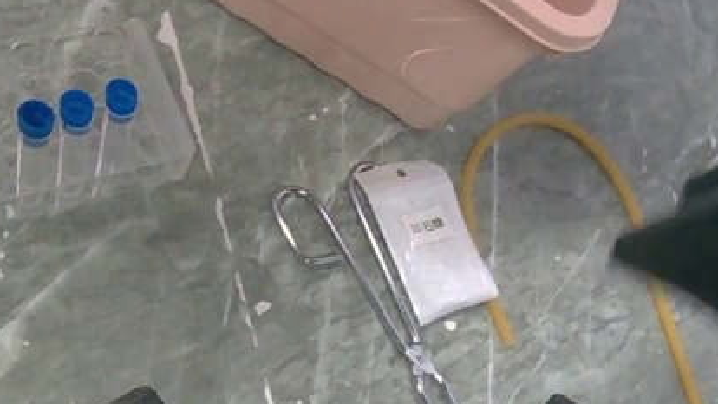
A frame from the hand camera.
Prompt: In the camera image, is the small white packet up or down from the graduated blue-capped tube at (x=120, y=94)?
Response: down

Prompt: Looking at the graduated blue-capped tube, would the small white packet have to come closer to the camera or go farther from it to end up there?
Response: closer

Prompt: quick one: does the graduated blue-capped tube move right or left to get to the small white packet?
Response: right

